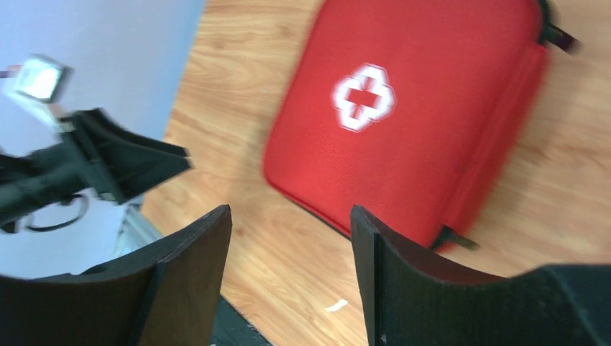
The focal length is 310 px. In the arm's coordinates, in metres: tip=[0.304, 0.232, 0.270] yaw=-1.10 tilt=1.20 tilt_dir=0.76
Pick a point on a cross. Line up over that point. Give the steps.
Cross: pixel (362, 97)
Going straight down, the gripper lands at: (428, 232)
Gap right in the picture: about -0.023 m
Gap up in the picture: about 0.125 m
Picture right, in the arm's axes = (cos(yaw), sin(yaw)) = (cos(-1.10), sin(-1.10)) = (0.454, -0.891)
Picture up, in the arm's axes = (-sin(yaw), cos(yaw)) = (0.891, 0.454)
Move = gap right * picture right + gap up * picture up = -0.023 * (0.454, -0.891) + 0.125 * (0.891, 0.454) = (0.101, 0.077) m
New position = tip + move = (0.304, 0.232) + (0.101, 0.077) = (0.405, 0.309) m
Length of the move = sqrt(0.101^2 + 0.077^2) = 0.127 m
Lined up before moving (within 0.02 m)? 0.127 >= 0.02, so no
